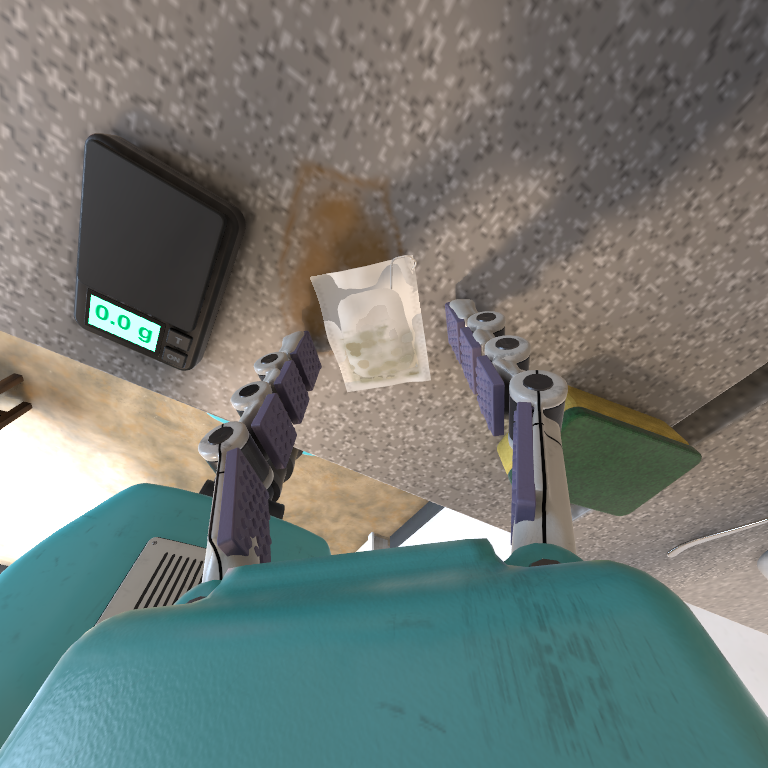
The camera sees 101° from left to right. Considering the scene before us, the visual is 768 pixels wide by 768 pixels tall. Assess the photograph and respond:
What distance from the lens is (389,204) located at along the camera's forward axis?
0.447 feet

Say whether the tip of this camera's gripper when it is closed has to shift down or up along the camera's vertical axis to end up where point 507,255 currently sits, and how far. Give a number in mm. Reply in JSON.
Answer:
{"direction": "up", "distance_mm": 45}

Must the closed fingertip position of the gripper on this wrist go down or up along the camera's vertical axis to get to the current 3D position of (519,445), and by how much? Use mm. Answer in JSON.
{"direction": "down", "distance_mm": 30}

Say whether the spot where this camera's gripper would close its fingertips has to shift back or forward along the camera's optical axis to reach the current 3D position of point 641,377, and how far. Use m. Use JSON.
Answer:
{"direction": "forward", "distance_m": 0.039}

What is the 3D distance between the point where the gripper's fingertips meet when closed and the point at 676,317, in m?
0.160

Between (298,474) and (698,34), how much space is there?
157.4cm

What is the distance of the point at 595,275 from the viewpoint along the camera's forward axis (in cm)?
15.4

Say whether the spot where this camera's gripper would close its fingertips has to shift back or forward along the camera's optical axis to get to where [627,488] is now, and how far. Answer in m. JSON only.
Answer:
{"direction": "forward", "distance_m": 0.047}

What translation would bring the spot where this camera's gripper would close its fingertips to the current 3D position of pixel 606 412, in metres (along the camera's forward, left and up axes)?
(0.026, -0.126, -0.031)

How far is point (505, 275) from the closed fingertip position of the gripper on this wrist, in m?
0.072

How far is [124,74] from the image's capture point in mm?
114

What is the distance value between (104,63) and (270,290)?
9.2 centimetres

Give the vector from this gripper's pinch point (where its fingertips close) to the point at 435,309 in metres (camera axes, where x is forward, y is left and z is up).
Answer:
(0.015, -0.029, 0.023)

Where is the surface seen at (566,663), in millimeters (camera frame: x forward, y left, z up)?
(31, -18, -28)

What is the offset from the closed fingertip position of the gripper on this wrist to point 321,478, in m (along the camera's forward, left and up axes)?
(1.358, 0.298, -0.469)

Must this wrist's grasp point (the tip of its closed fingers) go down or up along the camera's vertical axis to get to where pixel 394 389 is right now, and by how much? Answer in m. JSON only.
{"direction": "down", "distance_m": 0.019}

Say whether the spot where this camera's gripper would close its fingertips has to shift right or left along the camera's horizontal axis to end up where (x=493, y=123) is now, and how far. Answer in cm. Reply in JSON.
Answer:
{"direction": "right", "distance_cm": 4.5}

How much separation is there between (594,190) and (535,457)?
0.431 feet

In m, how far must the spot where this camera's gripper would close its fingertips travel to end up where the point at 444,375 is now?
0.054

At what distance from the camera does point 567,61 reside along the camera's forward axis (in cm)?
11.2
